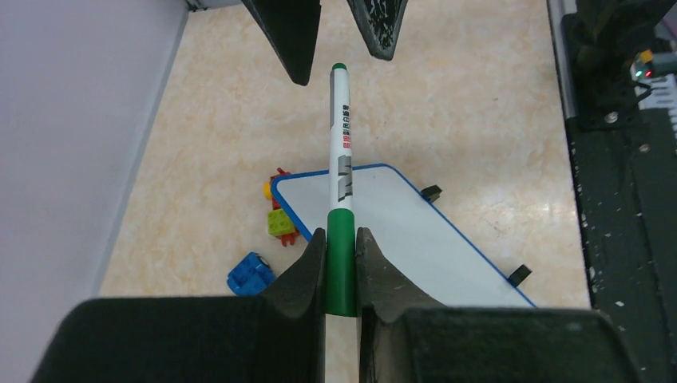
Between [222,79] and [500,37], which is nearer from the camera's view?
[500,37]

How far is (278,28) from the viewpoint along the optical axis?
24.0cm

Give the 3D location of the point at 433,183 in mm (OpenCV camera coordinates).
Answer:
(126, -11, 486)

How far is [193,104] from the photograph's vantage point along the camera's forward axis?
66.1cm

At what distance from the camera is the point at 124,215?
606mm

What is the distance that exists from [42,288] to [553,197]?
0.73 m

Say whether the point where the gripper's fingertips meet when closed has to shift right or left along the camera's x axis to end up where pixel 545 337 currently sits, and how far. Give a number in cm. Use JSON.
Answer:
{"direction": "right", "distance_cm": 1.9}

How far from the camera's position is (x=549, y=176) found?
45.0 centimetres

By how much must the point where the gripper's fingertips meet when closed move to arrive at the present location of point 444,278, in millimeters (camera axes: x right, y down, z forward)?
(96, 64, 183)

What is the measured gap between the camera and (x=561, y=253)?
415 millimetres

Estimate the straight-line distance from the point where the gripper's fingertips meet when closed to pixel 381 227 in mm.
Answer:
211

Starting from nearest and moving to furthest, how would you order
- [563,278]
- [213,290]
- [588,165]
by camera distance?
[563,278], [588,165], [213,290]

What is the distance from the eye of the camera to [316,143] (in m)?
0.56

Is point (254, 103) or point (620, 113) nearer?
point (620, 113)

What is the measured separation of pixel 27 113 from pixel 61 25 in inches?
6.11

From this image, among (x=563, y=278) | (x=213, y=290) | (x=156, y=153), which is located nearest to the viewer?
(x=563, y=278)

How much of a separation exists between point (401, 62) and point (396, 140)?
14.7 centimetres

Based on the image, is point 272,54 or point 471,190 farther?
point 272,54

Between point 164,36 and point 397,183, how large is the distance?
628 mm

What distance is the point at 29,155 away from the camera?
19.31 inches

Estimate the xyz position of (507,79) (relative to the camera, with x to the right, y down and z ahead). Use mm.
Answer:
(245, -169, 516)

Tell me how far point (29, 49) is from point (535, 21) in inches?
29.95

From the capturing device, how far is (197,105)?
2.155 ft

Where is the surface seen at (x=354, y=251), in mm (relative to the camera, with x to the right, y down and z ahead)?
(4, 23, 130)

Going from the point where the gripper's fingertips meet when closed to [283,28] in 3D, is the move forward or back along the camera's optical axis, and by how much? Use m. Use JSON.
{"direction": "forward", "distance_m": 0.093}

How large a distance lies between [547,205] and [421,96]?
24.0cm

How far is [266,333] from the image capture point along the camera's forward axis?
0.04 metres
